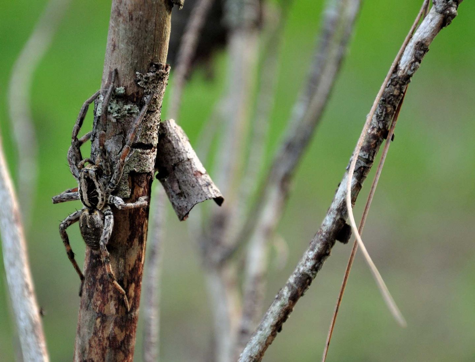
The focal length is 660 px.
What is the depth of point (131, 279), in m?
0.127
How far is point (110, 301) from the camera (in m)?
0.125
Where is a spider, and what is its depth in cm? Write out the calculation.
Location: (98, 189)
Edges: (80, 293), (113, 71)
Size in pixels = sqrt((113 - 80)^2 + (293 - 71)^2) = 224 px
Real size: about 4.6 cm
Distance from the camera = focal length * real size / size in pixels = 660 * 4.6 / 224 = 13.6 cm
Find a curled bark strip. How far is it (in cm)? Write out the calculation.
Location: (183, 172)
Edges: (163, 121), (195, 204)
Size in pixels = sqrt((195 - 163)^2 + (204 - 121)^2) = 89 px
Real size: about 1.8 cm
Distance from the camera = focal length * real size / size in pixels = 660 * 1.8 / 89 = 13.3 cm
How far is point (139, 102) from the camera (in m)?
0.125
